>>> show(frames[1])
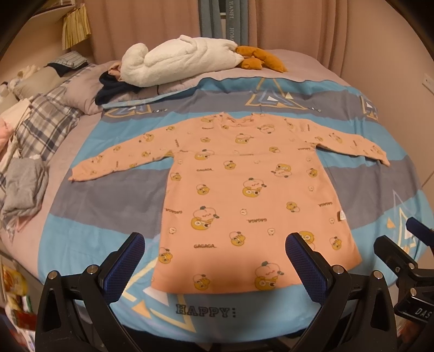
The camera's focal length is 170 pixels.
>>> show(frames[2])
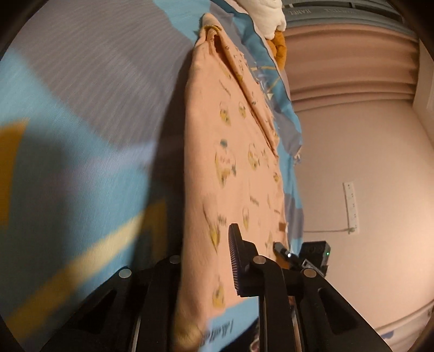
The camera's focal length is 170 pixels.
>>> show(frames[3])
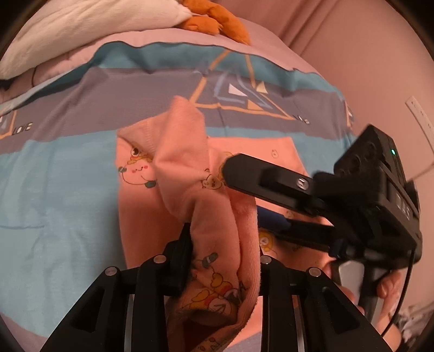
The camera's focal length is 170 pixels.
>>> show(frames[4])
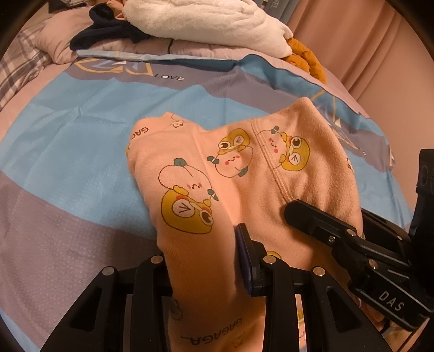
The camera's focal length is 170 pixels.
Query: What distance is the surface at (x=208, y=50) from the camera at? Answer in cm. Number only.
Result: 32.0
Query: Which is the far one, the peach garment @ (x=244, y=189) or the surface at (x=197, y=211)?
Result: peach garment @ (x=244, y=189)
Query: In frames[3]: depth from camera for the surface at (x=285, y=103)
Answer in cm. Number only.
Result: 34.5
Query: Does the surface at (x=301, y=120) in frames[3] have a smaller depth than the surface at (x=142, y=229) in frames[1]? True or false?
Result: false
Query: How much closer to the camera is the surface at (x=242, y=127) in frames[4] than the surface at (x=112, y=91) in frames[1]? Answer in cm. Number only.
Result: 41.5
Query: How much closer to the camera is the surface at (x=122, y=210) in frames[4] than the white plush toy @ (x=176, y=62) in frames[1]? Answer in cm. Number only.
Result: 34.8
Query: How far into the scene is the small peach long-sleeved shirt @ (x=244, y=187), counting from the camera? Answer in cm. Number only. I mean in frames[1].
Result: 31.2
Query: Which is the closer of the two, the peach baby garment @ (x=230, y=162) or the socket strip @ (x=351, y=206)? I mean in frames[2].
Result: peach baby garment
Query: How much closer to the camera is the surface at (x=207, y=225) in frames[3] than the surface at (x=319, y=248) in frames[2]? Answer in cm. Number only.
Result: 22.4
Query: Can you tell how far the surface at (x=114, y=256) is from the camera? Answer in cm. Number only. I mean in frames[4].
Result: 10.9
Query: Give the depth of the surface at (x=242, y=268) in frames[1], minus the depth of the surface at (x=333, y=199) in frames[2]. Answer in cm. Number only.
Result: -77.7
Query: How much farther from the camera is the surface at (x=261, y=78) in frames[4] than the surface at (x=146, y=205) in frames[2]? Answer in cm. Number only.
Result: 27.7
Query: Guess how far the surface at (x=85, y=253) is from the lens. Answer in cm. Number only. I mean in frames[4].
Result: 10.2
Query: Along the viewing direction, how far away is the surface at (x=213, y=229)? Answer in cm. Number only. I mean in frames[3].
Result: 8.6
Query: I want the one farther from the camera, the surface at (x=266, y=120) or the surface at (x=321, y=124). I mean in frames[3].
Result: surface at (x=321, y=124)
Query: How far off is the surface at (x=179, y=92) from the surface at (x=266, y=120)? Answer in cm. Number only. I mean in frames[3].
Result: 15.8
